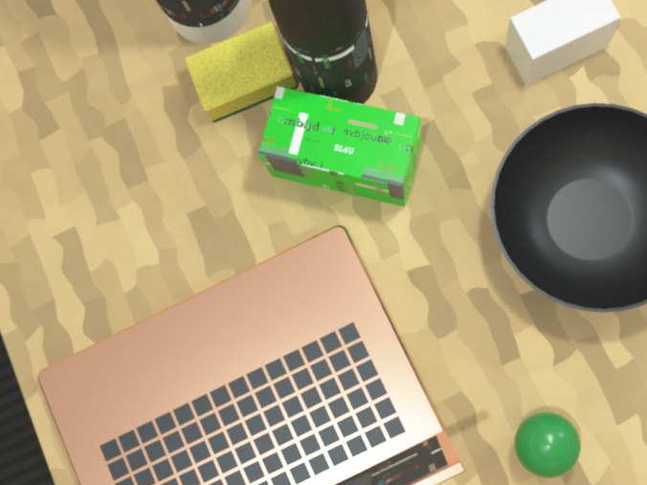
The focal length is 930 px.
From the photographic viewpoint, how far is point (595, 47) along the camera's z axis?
2.877 feet

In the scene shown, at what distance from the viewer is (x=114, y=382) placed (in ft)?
2.873

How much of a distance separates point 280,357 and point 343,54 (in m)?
0.283

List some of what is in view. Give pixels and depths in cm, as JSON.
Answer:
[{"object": "bowl", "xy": [600, 208], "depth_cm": 85.9}, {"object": "laptop", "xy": [252, 408], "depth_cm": 85.4}, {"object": "box", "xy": [561, 31], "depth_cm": 83.1}, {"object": "sponge", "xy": [240, 72], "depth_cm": 89.2}]

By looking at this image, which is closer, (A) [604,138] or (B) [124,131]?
(A) [604,138]

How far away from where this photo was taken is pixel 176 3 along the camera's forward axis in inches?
33.66

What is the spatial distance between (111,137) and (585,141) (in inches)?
18.23

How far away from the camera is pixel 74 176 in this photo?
933mm

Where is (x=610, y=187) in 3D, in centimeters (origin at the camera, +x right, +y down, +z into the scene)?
(26.8, -5.1, 86.2)

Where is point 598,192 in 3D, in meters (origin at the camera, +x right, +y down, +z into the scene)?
(0.258, -0.047, 0.862)

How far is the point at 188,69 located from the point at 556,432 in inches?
19.73

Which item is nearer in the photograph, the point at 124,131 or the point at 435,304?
the point at 435,304

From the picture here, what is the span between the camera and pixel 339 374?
85.0cm

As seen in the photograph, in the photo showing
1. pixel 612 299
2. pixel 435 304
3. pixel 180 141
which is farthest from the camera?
pixel 180 141

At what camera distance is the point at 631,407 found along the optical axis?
826 millimetres

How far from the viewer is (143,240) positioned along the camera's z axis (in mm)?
912

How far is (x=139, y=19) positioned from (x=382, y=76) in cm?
25.9

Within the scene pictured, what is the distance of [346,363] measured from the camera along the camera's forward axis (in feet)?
2.793
